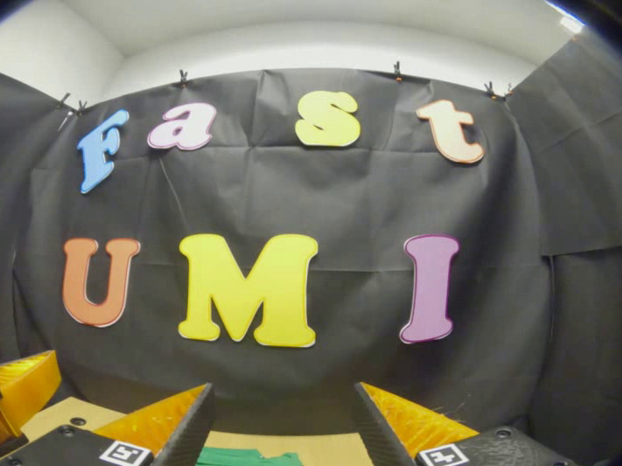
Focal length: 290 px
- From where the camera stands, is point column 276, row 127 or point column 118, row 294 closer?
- Point column 118, row 294
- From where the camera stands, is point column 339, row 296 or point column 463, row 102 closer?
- Point column 339, row 296
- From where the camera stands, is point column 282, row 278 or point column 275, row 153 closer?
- Point column 282, row 278
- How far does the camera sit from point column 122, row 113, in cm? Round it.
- 90 centimetres
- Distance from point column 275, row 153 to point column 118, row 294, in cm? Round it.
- 66 centimetres
